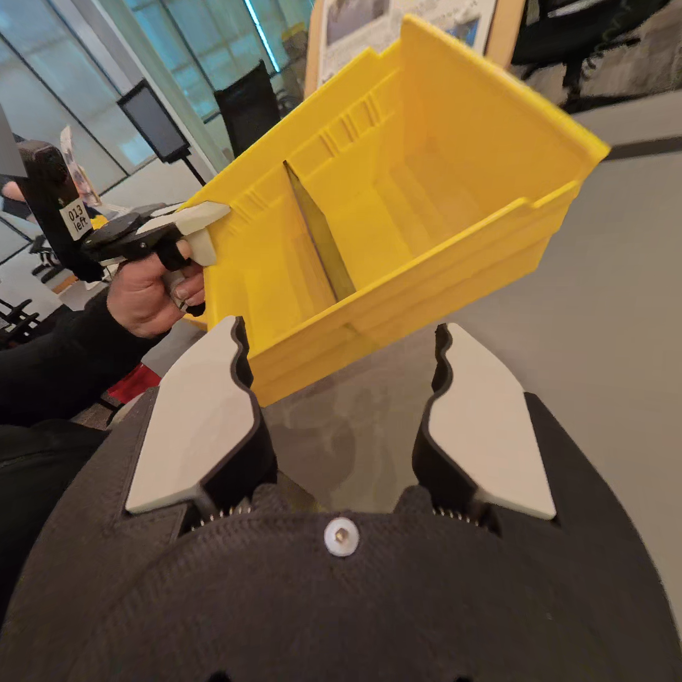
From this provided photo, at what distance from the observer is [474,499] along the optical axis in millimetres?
61

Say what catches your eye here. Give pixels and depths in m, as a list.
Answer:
- grey table (609,295): 0.282 m

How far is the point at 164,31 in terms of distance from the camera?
4.095 metres

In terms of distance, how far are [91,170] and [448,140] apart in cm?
549.3

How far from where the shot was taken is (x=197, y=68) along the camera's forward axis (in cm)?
447.9

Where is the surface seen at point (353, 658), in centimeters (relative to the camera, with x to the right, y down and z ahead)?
(0.2, 4.2, 3.8)

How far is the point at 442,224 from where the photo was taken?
242 mm

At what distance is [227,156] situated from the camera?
15.791ft

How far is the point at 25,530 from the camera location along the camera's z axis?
0.208 metres

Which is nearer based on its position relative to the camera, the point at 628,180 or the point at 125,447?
the point at 125,447

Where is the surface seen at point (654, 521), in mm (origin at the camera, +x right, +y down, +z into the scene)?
(197, 113, 180)

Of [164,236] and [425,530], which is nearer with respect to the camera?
[425,530]

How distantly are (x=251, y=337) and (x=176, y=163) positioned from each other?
560.6 cm

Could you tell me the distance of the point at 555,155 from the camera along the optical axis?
14.2 centimetres

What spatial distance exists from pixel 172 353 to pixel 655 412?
0.678 m

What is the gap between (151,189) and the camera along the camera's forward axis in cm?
431.5

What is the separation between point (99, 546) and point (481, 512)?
0.241 ft

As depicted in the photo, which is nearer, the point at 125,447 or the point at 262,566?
the point at 262,566
